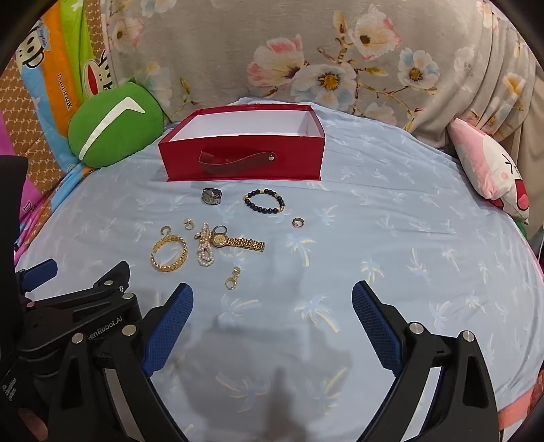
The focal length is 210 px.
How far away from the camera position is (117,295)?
96 millimetres

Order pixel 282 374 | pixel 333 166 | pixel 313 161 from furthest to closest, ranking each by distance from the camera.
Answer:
pixel 333 166 → pixel 313 161 → pixel 282 374

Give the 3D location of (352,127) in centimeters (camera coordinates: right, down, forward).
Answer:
(24.6, -31.3, 56.7)

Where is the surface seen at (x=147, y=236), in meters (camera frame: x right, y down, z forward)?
(-0.204, 0.012, 0.299)

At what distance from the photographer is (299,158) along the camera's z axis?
1.222ft

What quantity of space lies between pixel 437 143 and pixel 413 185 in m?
0.396

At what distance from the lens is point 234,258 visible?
27.2cm

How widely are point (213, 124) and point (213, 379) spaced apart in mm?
607

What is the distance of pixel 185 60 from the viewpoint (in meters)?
0.468

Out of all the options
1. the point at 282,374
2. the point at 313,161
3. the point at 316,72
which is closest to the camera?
the point at 282,374

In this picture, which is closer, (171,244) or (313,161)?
(171,244)

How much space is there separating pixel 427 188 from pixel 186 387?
23.34 inches

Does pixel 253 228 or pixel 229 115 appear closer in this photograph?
pixel 253 228

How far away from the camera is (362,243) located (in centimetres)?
29.0

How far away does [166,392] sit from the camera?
14.4 centimetres

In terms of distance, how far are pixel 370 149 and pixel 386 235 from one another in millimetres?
337

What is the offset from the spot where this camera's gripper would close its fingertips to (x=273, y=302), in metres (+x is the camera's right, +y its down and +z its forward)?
(-0.001, 0.046, 0.099)

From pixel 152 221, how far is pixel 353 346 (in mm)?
350

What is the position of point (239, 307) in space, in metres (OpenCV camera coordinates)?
(-0.038, 0.088, 0.224)

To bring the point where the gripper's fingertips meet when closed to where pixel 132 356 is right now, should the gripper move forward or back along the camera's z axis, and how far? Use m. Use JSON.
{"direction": "back", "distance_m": 0.078}

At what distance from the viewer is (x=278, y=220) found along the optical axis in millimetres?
325

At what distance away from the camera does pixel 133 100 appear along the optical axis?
19.70 inches

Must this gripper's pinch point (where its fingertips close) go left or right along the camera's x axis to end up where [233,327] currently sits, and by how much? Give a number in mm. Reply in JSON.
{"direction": "left", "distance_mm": 44}

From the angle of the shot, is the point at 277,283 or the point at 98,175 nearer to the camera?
the point at 277,283

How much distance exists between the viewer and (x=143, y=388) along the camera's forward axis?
0.040 meters

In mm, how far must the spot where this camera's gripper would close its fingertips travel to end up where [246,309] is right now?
112

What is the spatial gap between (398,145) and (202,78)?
67.2 cm
